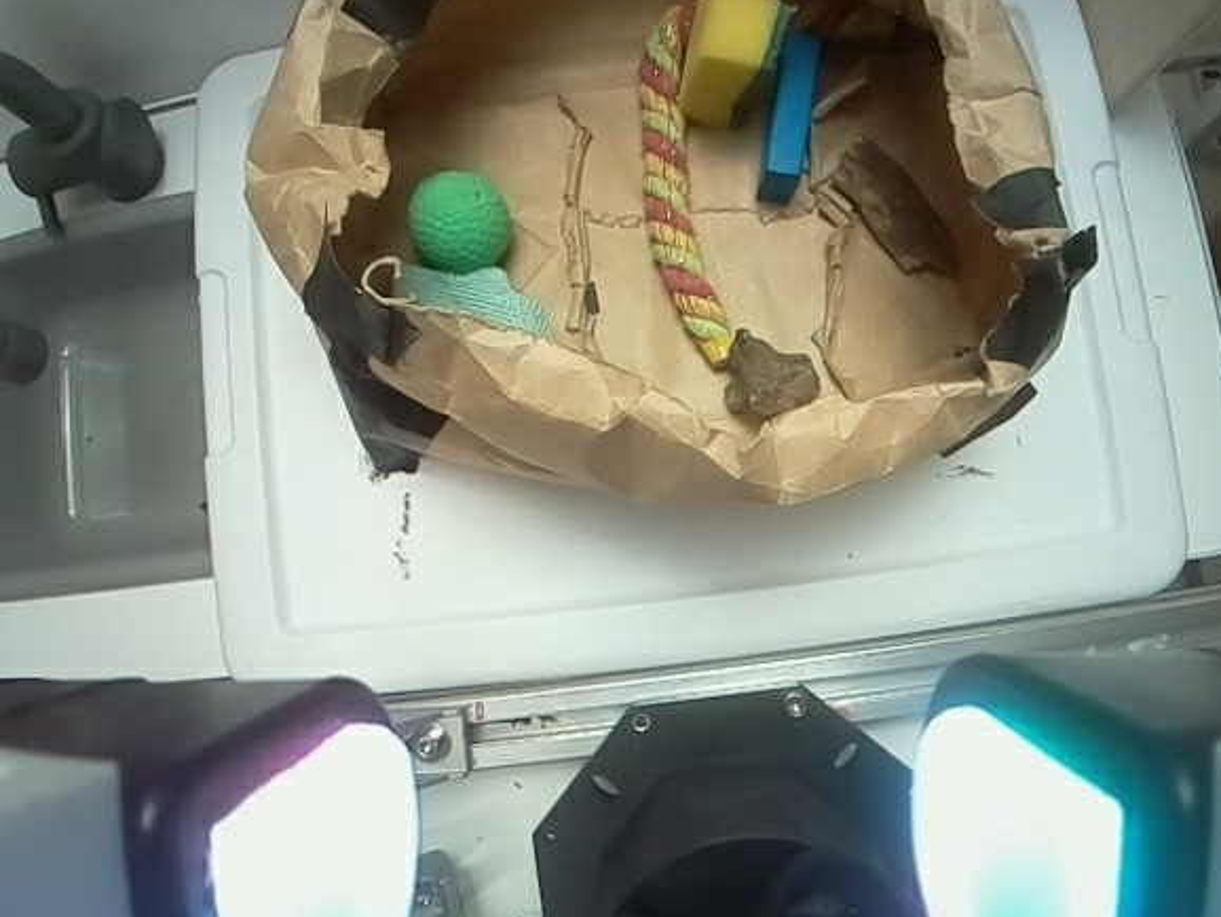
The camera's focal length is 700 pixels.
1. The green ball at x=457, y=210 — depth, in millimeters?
269
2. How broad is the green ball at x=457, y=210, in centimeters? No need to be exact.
4
